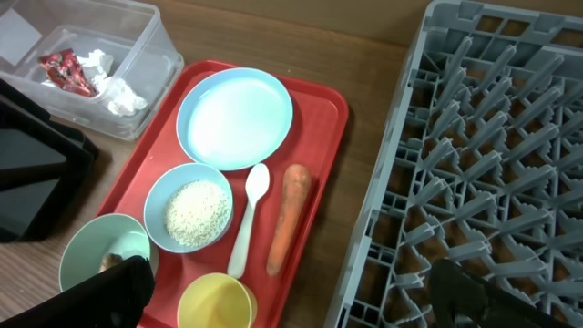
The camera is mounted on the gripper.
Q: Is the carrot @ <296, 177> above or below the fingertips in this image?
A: above
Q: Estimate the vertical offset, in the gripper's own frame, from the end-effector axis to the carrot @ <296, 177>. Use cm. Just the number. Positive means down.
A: 10.7
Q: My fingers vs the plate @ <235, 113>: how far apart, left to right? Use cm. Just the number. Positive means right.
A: -8.9
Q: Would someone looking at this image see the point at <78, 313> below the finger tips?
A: yes
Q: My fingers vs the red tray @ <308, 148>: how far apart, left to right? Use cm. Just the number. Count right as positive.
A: 2.7
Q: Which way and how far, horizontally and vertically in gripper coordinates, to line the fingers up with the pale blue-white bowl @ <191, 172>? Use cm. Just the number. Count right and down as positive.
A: [-13.7, 11.2]
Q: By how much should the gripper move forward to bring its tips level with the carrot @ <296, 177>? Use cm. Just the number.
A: 27.5
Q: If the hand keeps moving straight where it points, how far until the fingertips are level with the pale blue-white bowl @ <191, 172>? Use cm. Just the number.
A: 29.7
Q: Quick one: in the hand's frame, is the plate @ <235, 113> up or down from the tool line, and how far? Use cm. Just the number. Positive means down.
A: 5.4
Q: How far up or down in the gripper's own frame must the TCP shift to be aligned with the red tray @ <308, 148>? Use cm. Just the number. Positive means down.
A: 9.3
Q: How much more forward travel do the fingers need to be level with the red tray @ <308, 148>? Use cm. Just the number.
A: 34.1
